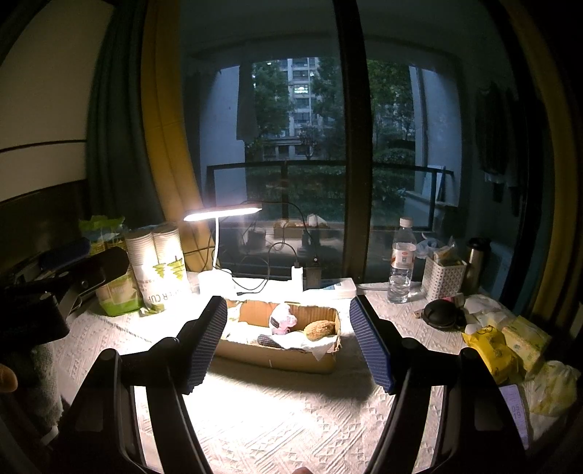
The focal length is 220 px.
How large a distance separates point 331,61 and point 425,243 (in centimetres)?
63.7

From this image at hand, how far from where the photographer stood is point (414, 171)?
25.27 inches

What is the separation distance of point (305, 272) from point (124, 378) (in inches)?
21.28

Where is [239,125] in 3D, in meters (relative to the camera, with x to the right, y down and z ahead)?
(-0.155, -0.360, 0.646)

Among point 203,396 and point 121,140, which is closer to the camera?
point 203,396

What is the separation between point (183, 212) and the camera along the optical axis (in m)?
0.62

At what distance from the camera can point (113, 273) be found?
10.5 centimetres

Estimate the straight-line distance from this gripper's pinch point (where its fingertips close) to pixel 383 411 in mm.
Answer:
301

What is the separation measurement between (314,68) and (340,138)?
26.1 centimetres

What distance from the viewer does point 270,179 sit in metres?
0.69

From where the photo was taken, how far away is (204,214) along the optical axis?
39.0 centimetres

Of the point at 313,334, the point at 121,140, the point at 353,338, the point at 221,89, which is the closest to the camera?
the point at 313,334

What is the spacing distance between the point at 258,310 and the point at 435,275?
0.45 meters

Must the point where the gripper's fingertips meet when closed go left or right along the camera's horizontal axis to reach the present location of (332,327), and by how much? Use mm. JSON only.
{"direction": "right", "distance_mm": 81}

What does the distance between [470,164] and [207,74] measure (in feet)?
3.34

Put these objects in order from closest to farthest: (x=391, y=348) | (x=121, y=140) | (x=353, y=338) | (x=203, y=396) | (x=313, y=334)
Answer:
(x=391, y=348), (x=203, y=396), (x=313, y=334), (x=353, y=338), (x=121, y=140)

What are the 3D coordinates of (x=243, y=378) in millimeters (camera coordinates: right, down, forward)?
(-79, 248, 337)

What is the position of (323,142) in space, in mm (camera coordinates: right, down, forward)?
(108, -299, 649)

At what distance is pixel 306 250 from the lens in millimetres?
745

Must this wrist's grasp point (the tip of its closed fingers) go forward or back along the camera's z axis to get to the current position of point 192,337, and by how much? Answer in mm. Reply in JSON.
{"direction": "back", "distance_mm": 48}

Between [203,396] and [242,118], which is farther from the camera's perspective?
[242,118]

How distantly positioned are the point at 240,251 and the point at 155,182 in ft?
1.16

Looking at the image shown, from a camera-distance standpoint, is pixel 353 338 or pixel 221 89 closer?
pixel 353 338

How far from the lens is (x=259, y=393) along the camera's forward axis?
0.30 metres

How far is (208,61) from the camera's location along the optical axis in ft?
1.86

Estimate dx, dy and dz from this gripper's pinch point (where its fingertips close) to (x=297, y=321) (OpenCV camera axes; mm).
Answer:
(16, 126, 292)

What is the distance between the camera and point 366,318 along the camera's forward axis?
97 millimetres
